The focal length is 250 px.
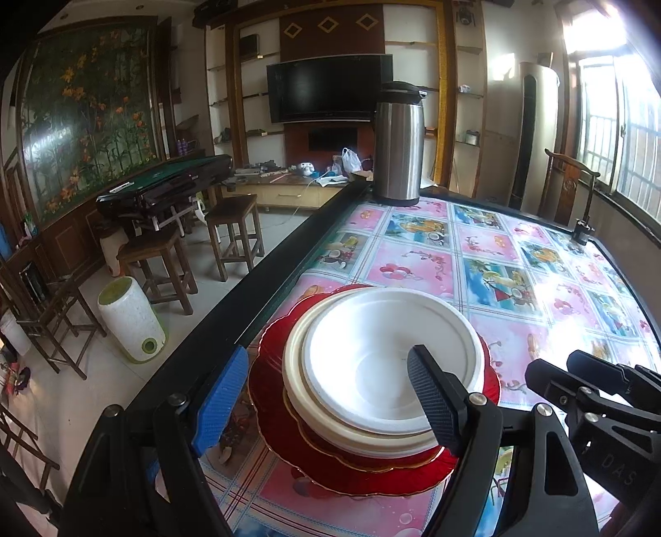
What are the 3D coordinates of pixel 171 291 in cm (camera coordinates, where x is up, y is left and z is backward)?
(-7.3, 104.2, -146.7)

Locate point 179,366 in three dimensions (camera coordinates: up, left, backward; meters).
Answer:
(-0.095, 0.162, -0.234)

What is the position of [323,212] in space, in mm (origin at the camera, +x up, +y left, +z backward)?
(148, 10, -548)

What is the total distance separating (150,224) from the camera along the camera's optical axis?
4.895 feet

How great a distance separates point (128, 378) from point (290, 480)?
1.337 metres

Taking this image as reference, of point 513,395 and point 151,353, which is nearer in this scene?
point 513,395

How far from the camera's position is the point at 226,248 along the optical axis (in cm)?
182.4

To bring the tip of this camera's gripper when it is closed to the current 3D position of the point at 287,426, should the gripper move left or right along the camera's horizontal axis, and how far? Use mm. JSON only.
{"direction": "left", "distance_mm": 27}

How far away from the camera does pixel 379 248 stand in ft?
1.377

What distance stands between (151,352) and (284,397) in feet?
4.316

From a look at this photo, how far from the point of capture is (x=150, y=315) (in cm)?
108.3

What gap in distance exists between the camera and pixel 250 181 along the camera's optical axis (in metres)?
2.369

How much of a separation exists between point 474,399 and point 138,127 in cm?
342.7

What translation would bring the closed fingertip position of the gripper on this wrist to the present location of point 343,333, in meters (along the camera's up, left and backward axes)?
(-0.010, -0.013, -0.077)

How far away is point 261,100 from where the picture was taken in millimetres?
2175

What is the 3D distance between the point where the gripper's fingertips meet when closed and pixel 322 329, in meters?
0.064

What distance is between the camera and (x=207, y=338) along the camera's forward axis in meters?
0.268

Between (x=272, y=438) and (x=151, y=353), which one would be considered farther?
(x=151, y=353)

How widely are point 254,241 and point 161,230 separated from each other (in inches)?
27.39

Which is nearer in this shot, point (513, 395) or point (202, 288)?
point (513, 395)

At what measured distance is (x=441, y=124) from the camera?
1800 mm

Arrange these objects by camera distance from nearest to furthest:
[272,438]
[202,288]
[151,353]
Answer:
[272,438], [151,353], [202,288]

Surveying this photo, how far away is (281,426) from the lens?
0.488ft

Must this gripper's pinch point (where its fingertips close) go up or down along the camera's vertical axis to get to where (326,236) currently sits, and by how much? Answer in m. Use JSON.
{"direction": "up", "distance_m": 0.113}

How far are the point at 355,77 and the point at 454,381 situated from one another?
247.6 cm

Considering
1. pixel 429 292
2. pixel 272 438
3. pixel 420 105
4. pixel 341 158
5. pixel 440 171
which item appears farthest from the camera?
pixel 341 158

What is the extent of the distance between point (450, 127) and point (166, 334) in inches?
104.84
